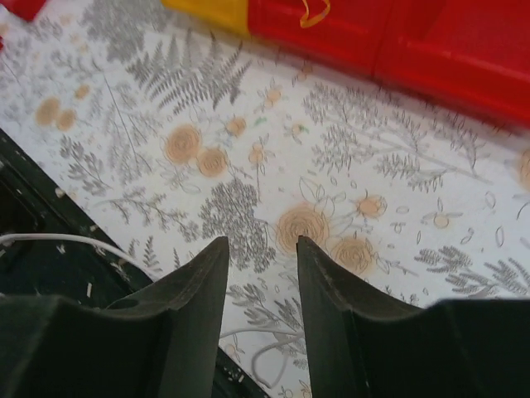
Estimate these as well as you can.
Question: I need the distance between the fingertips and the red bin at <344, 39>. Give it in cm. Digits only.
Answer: 17.5

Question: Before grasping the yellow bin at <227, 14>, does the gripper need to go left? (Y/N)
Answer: Y

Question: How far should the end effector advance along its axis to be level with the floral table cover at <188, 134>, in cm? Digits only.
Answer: 17.0

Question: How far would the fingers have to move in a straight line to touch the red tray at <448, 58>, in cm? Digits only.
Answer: 17.0

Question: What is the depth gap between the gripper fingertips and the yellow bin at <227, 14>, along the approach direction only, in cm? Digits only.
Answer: 23.6

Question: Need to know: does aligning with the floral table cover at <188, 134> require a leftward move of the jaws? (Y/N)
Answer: Y

